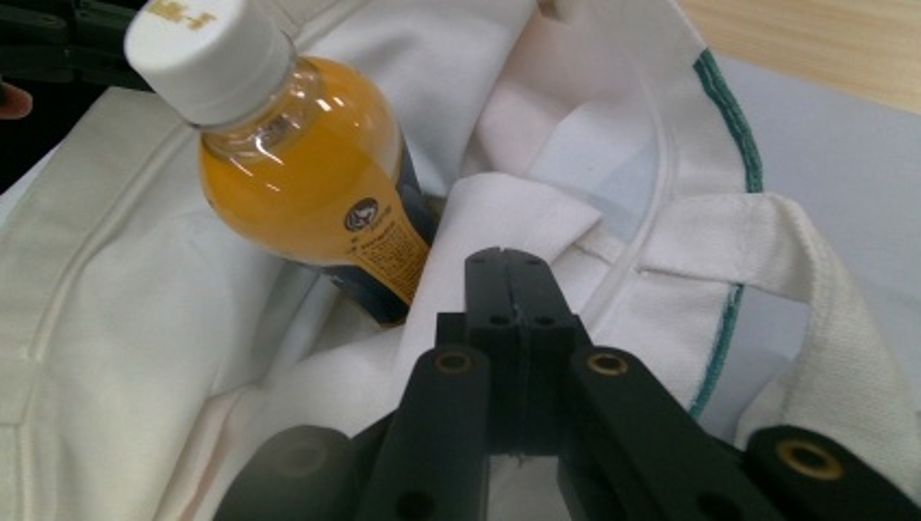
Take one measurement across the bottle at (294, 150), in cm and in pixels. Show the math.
Real size: about 10.3 cm
Edges: (126, 38), (428, 239)
Size in pixels = sqrt((428 - 126)^2 + (239 - 38)^2) = 363 px
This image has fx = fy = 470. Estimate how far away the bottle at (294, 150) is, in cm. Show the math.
Distance = focal length * real size / size in pixels = 470 * 10.3 / 363 = 13.3 cm
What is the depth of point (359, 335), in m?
0.23
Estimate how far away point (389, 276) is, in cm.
17.3
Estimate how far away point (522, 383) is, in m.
0.08
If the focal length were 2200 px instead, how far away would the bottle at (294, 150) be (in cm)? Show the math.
Distance = focal length * real size / size in pixels = 2200 * 10.3 / 363 = 62.4 cm
